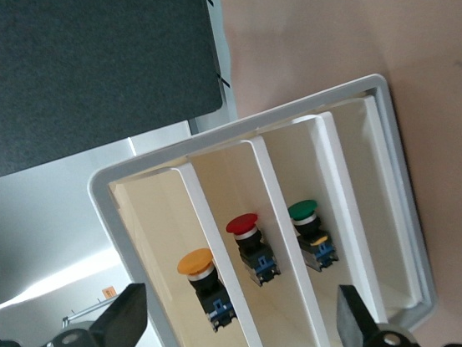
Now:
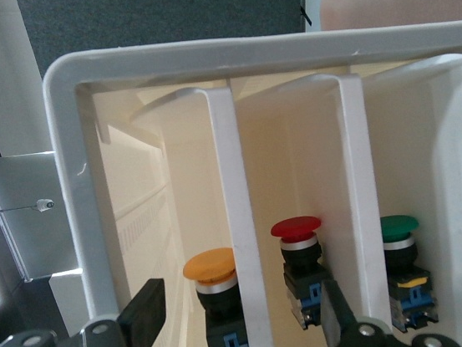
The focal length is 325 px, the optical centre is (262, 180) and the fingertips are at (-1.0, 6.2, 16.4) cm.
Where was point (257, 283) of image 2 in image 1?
[228, 267]
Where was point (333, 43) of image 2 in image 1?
[243, 126]
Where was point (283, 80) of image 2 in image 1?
[218, 146]
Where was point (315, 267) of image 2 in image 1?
[259, 246]
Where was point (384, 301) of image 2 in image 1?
[300, 258]
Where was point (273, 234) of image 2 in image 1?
[228, 231]
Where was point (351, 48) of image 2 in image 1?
[253, 126]
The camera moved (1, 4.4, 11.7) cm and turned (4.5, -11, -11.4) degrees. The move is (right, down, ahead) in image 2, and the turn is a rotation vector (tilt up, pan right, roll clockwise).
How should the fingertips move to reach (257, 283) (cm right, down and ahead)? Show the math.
Match in image 1: (228, 267)
Lens distortion: small
Corrected for the turn = (228, 267) rotated by (-4.5, 11, 11.4) degrees = (271, 292)
Parallax in x = 271 − 257 = 14 px
Pixels from centre = 271 − 262 = 9 px
Depth = (focal length × move right − pixels from centre × move ahead) / parallax = (325 × 1 − 9 × 11.7) / 14 = (325 − 105.3) / 14 = 219.7 / 14 = 15.7 cm
Right of the camera = (x − centre x) × depth / focal length = (257 − 262) × 15.7 / 325 = -0.2 cm
Down from the camera = (y − centre y) × depth / focal length = (283 − 180) × 15.7 / 325 = 5.0 cm
From the fingertips = (right, down, depth) − fingertips = (-0.2, 5.0, 15.7) − (-1.0, 6.2, 16.4) = (0.8, -1.2, -0.7) cm
Between the fingers? maybe
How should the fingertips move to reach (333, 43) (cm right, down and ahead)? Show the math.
Match in image 1: (243, 126)
Lens distortion: small
Corrected for the turn = (243, 126) rotated by (-4.5, 11, 11.4) degrees = (314, 155)
Parallax in y = 155 − 43 = 112 px
Pixels from centre = 155 − 180 = -25 px
Depth = (focal length × move down − pixels from centre × move ahead) / parallax = (325 × 4.4 − (-25) × 11.7) / 112 = (1430 − (-292.5)) / 112 = 1722.5 / 112 = 15.4 cm
Right of the camera = (x − centre x) × depth / focal length = (333 − 262) × 15.4 / 325 = 3.4 cm
Down from the camera = (y − centre y) × depth / focal length = (43 − 180) × 15.4 / 325 = -6.5 cm
From the fingertips = (right, down, depth) − fingertips = (3.4, -6.5, 15.4) − (-1.0, 6.2, 16.4) = (4.4, -12.7, -1.0) cm
Between the fingers? no
